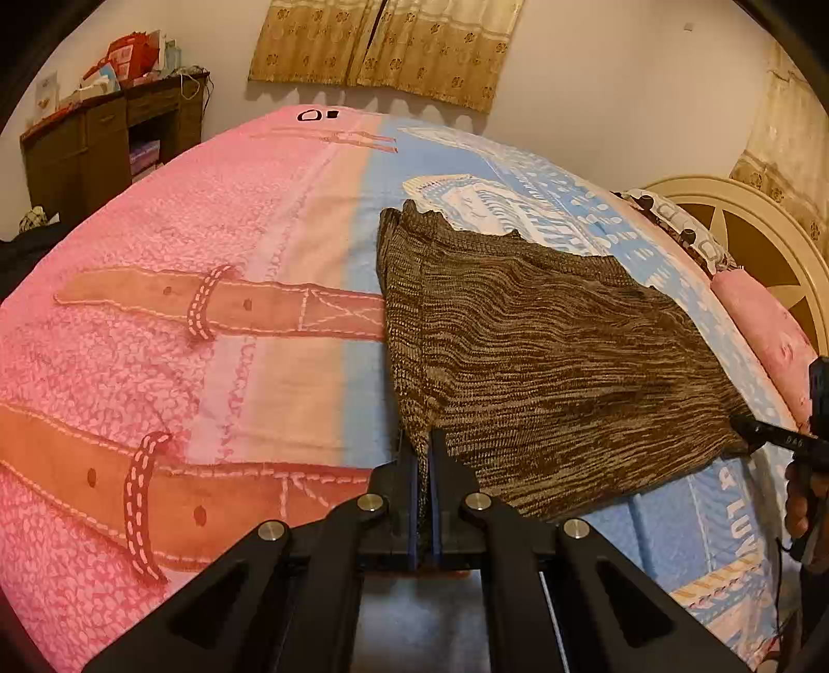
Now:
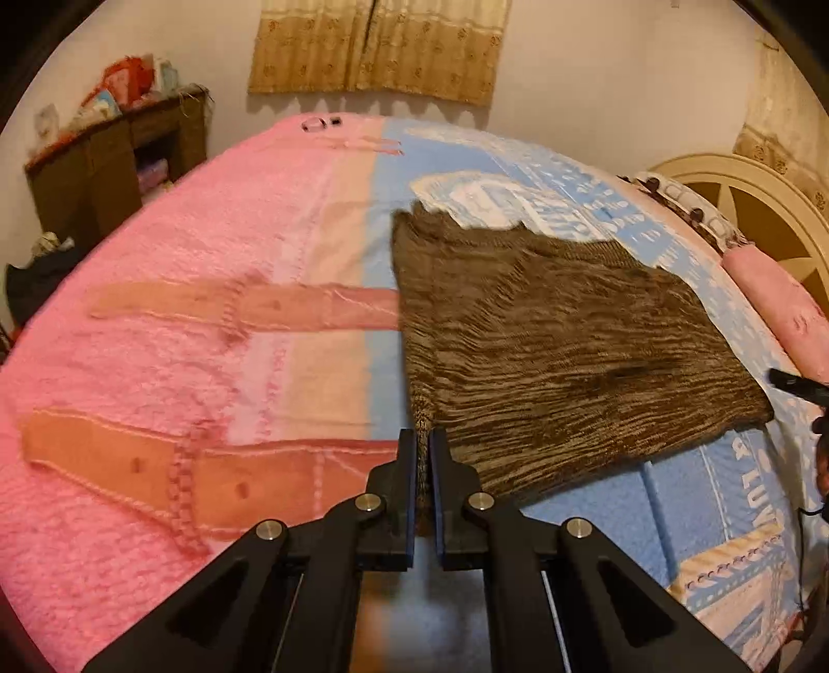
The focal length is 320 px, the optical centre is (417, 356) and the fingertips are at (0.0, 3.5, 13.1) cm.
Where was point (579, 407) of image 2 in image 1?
[570, 434]
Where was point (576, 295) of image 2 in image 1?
[570, 311]
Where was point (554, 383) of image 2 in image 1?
[543, 408]
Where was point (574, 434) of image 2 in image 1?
[564, 463]
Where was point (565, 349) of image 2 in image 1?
[556, 369]
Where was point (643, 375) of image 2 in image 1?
[636, 400]
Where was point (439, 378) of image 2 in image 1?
[426, 397]
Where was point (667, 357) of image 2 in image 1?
[660, 381]
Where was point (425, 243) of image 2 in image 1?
[416, 244]
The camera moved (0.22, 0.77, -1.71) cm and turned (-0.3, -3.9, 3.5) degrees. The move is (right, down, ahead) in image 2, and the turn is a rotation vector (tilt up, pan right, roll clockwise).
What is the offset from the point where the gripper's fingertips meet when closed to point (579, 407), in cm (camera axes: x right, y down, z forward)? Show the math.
Same point in image 1: (570, 434)
Lens distortion: large, but it mostly cancels out here
Without the rotation = (570, 434) rotated by (0.3, 3.9, -3.5) degrees = (602, 425)
Parallax in x = 602 - 579 = 23 px
Pixels from centre = 602 - 417 = 185 px
Depth = (focal length · move right - pixels from centre · move ahead) / parallax = (320 · 0.22 - 185 · (-1.71)) / 23 = (70.4 - (-316.35)) / 23 = 386.75 / 23 = 16.8 cm
Right of the camera ≈ 9.4 cm
Down from the camera ≈ 3.0 cm
From the fingertips = (right, down, depth) - fingertips = (9.4, 3.0, 16.8) - (0.0, 3.5, 13.1) = (9.4, -0.5, 3.7) cm
Between the fingers? no
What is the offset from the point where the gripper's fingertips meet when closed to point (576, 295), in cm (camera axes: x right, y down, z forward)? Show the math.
Same point in image 1: (570, 311)
Lens distortion: too large to triangulate
Depth ≈ 22.8 cm
Right of the camera ≈ 12.6 cm
Down from the camera ≈ -4.8 cm
From the fingertips = (right, down, depth) - fingertips = (12.6, -4.8, 22.8) - (0.0, 3.5, 13.1) = (12.6, -8.3, 9.7) cm
Between the fingers? no
